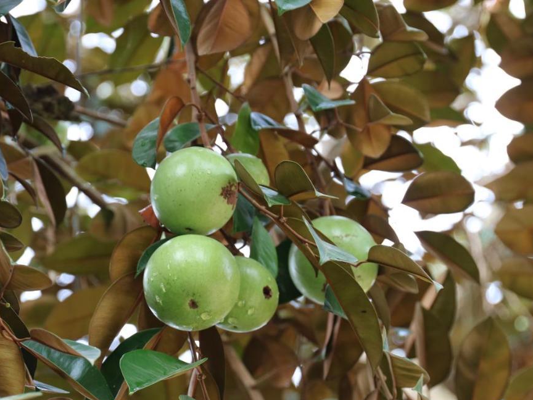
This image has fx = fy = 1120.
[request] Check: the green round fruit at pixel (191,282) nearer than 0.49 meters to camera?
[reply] no
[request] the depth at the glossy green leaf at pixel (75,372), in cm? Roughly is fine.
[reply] Seen from the camera, the glossy green leaf at pixel (75,372) lies at a depth of 81 centimeters.
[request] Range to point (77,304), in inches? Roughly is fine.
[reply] The depth of point (77,304) is 50 inches.
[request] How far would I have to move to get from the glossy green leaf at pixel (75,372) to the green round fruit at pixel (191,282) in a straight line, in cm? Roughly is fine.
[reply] The actual distance between the glossy green leaf at pixel (75,372) and the green round fruit at pixel (191,282) is close to 12 centimeters.
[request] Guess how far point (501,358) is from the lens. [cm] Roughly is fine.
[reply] Relative to the camera, point (501,358) sits at a depth of 121 centimeters.
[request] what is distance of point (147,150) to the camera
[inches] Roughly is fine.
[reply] From where the picture was taken, point (147,150) is about 39 inches away.
